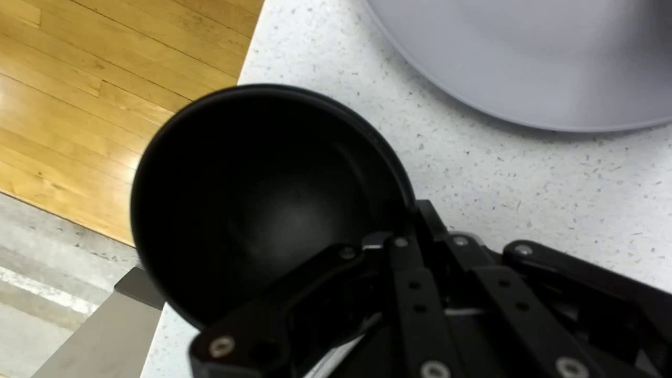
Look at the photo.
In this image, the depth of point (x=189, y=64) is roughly 1091 mm.
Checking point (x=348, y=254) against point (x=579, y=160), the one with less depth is point (x=348, y=254).
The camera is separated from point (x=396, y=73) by 206 mm.
